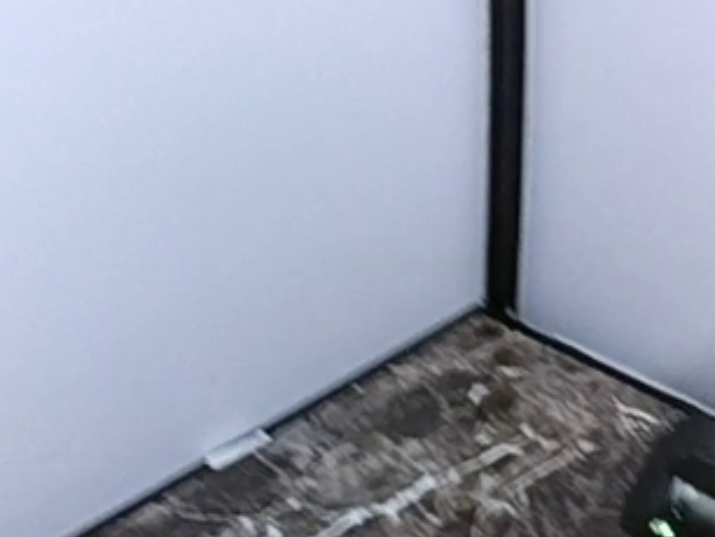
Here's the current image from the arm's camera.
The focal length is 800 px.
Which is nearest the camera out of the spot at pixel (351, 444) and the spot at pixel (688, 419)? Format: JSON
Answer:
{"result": "spot at pixel (688, 419)"}
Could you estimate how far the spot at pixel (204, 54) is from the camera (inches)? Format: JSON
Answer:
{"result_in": 23.6}
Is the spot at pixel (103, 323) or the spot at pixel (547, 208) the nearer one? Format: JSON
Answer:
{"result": "spot at pixel (103, 323)"}
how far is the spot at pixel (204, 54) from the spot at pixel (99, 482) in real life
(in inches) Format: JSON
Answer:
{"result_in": 14.4}
